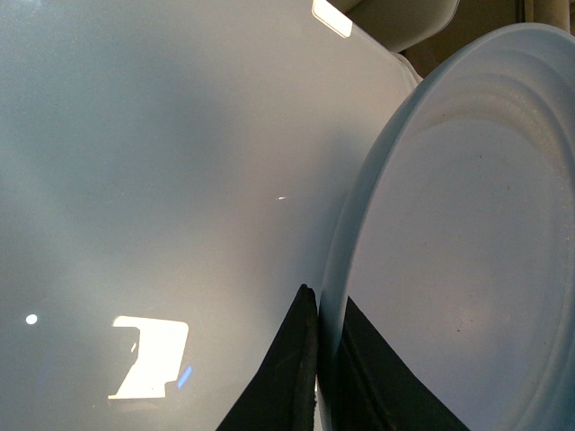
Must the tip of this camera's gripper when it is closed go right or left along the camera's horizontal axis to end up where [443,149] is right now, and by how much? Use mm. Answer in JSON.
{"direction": "right", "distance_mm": 49}

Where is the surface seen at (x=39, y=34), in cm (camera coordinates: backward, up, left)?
(-30.3, 15.9, 21.1)

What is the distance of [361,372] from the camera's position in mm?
68

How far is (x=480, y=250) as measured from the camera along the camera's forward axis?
148mm

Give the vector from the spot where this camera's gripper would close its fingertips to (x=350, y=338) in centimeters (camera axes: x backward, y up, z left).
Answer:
(2.5, -0.4, -0.5)

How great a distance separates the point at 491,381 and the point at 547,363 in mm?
43

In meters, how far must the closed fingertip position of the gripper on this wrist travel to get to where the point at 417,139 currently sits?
0.065

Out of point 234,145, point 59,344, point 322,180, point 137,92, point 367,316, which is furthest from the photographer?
point 322,180

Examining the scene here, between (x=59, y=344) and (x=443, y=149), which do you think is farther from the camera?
(x=59, y=344)

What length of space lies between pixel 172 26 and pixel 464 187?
35.9 cm

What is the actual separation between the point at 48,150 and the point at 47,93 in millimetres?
49

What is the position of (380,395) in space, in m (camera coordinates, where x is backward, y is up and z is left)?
(-0.063, -0.031, -0.017)

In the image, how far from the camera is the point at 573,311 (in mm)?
183

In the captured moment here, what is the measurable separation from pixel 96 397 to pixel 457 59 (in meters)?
0.353

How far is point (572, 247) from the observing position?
0.597 ft

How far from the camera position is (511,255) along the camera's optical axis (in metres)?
0.161

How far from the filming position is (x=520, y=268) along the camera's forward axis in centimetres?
16.5

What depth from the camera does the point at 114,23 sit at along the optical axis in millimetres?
341

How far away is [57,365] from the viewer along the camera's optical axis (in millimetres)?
290

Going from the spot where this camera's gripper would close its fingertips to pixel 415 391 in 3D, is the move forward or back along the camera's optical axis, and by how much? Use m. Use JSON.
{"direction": "back", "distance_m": 0.036}

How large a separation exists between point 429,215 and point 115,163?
0.295 meters

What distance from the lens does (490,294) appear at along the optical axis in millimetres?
154

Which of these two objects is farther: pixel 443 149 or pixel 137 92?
pixel 137 92

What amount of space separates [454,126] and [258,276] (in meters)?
0.309

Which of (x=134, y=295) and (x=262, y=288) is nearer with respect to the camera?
(x=134, y=295)

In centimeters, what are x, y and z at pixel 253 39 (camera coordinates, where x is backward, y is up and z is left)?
(-43.6, 22.1, 4.0)

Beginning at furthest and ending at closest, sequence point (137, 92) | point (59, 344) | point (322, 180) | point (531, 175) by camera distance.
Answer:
point (322, 180) > point (137, 92) > point (59, 344) > point (531, 175)
